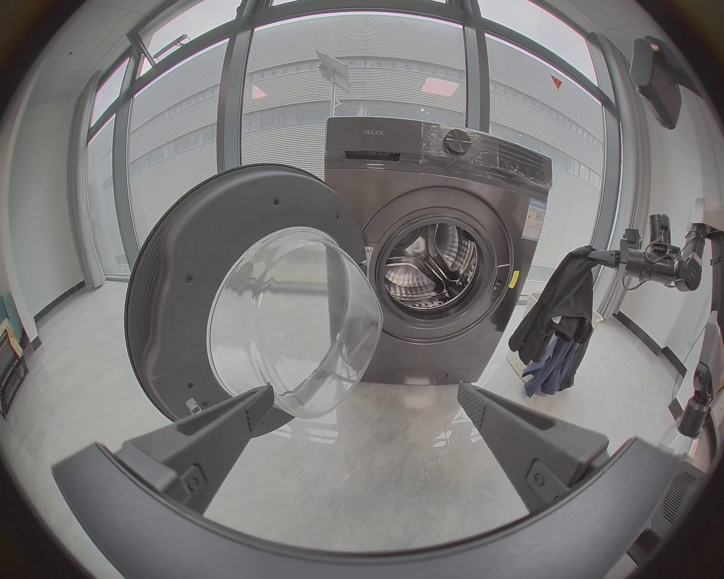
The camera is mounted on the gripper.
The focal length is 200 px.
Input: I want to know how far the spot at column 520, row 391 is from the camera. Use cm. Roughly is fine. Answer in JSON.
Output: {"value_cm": 64}
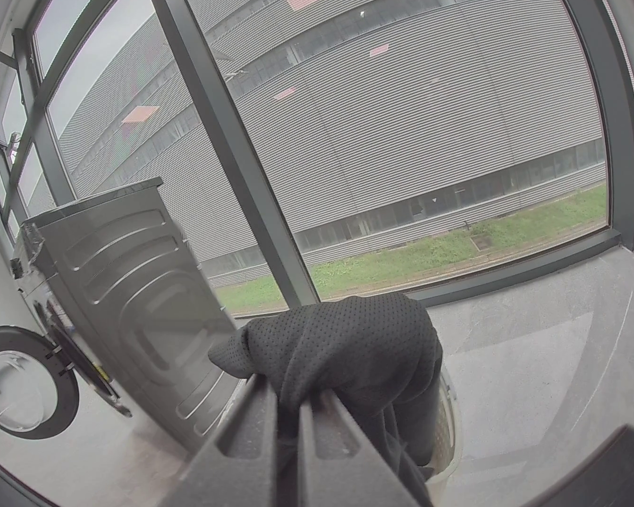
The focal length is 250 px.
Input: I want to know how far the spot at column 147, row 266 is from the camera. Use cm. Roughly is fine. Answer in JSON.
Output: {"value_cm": 53}
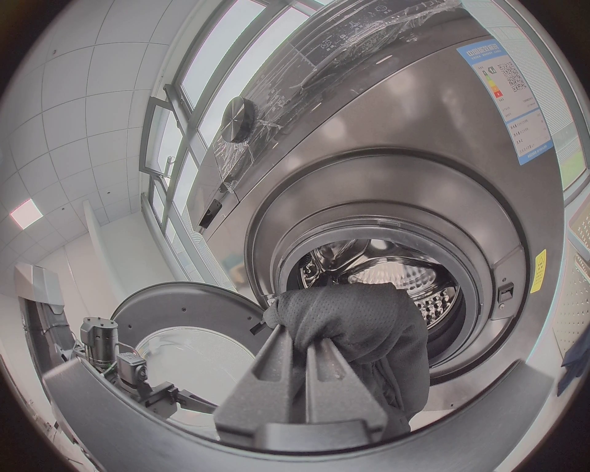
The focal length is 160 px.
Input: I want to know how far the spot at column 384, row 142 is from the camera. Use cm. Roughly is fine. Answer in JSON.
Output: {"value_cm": 11}
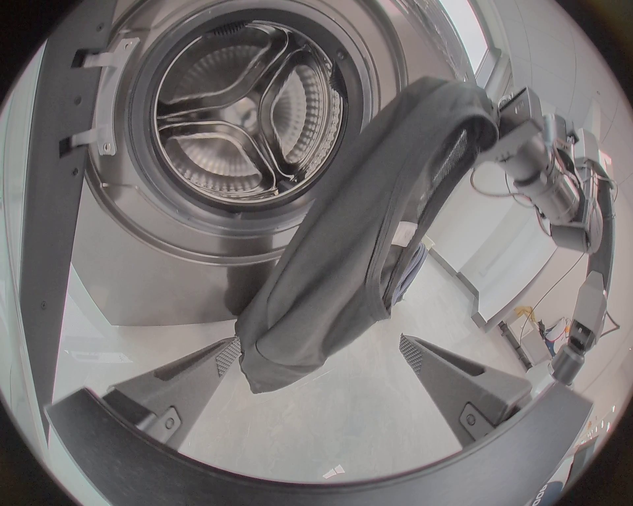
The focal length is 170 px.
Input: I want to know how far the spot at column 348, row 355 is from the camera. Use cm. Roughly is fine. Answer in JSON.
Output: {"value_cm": 50}
